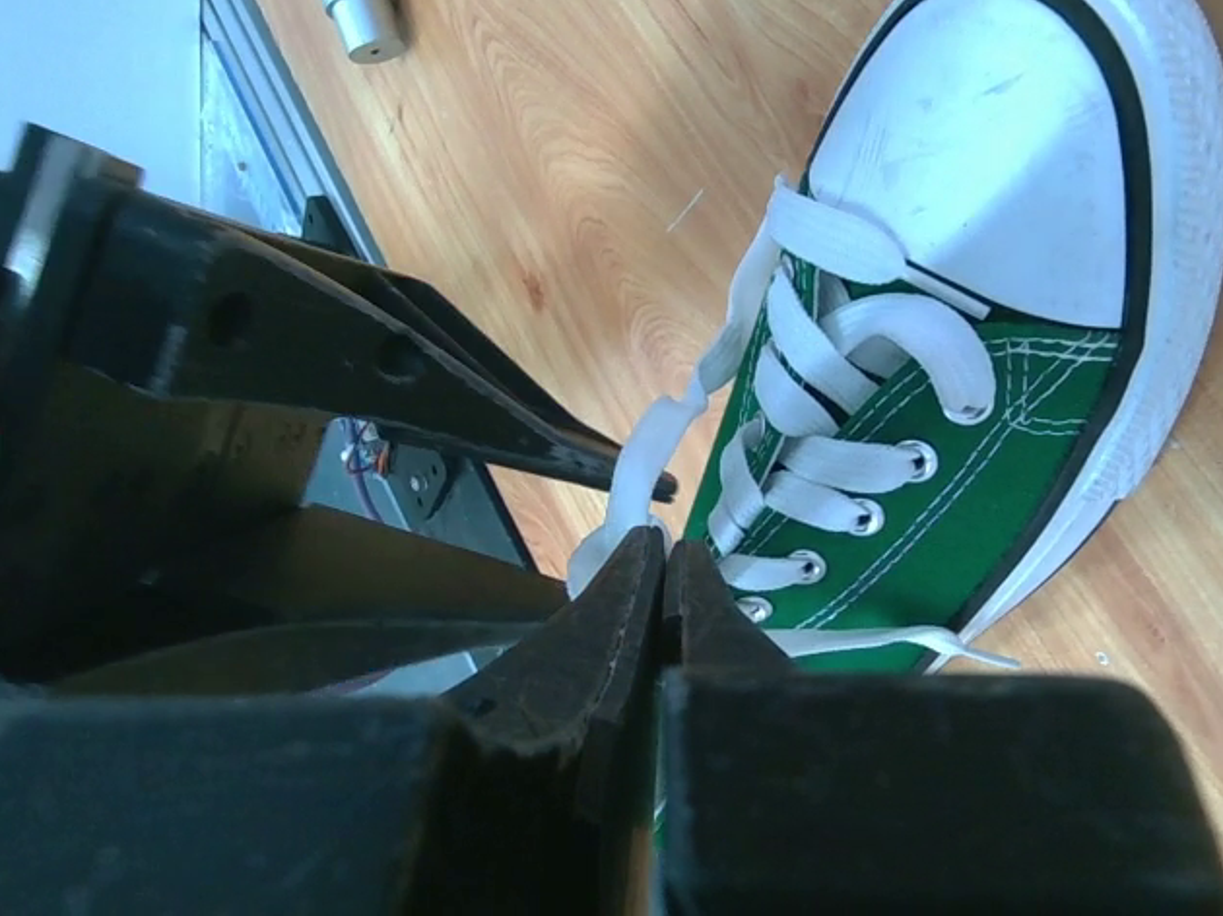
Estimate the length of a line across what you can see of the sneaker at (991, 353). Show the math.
True span ≈ 9.1 cm
Edge pixels: (762, 223), (1160, 449)
Span in the image = √((1160 - 762)² + (449 - 223)²) = 458 px
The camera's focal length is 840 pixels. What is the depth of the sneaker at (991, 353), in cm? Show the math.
Distance = focal length · true span / span in the image = 840 · 9.1 / 458 = 16.7 cm
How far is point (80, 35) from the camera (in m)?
0.557
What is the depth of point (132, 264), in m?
0.098
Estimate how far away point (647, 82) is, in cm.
26.3
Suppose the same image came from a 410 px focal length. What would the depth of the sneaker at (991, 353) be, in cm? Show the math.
Distance = focal length · true span / span in the image = 410 · 9.1 / 458 = 8.1 cm
